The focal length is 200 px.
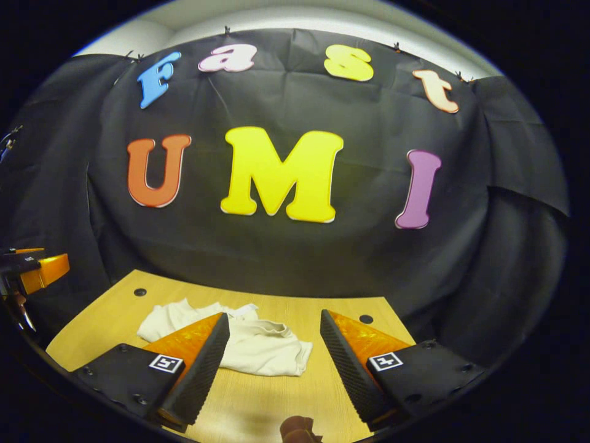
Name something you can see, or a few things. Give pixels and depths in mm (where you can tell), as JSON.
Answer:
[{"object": "garment", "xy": [262, 351], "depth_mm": 402}, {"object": "table", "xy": [109, 320]}]

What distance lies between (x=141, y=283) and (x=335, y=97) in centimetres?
109.8

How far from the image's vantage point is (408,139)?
0.568 m

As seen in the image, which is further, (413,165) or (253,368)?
(413,165)

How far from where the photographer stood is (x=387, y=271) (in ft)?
2.214

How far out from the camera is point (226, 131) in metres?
0.551

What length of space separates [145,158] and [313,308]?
859mm

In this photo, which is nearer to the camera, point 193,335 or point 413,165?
point 193,335

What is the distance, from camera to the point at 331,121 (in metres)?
0.559

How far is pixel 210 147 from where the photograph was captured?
55.7 centimetres

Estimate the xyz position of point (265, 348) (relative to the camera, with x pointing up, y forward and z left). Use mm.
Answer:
(-376, 412, 69)

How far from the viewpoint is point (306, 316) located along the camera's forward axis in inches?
23.00

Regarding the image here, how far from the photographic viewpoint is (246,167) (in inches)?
22.68

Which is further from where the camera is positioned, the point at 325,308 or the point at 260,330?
the point at 325,308

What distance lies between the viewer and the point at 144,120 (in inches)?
18.70

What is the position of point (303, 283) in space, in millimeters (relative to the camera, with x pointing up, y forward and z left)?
(-260, 693, -34)

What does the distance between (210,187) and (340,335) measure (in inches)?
23.87

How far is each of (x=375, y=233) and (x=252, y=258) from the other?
43.3 centimetres
